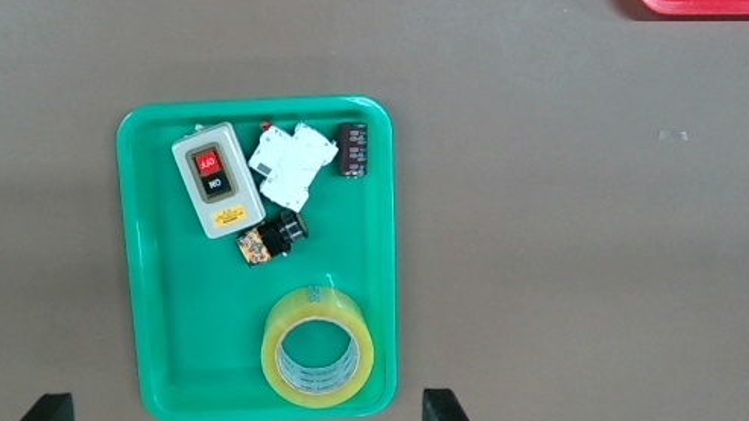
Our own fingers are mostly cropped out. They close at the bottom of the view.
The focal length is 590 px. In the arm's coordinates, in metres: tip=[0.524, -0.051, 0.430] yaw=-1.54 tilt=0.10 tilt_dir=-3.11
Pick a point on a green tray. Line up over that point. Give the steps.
Green tray: pixel (151, 265)
Spot straight below the gripper: (278, 165)
Error right in the image ~ -0.130 m
Error up in the image ~ -0.102 m
Image right, in the arm's axes = (cos(yaw), sin(yaw)) = (cos(-1.54), sin(-1.54)) = (0.031, -1.000)
Image up, in the arm's axes = (-sin(yaw), cos(yaw)) = (1.000, 0.031)
Move = error right * image right + error up * image up = -0.130 * (0.031, -1.000) + (-0.102) * (1.000, 0.031) = (-0.106, 0.127) m
New position = tip + move = (0.524, -0.051) + (-0.106, 0.127) = (0.418, 0.076) m
Length of the move = sqrt((-0.106)**2 + 0.127**2) = 0.165 m
Lined up before moving (within 0.02 m)? 0.165 >= 0.02, so no
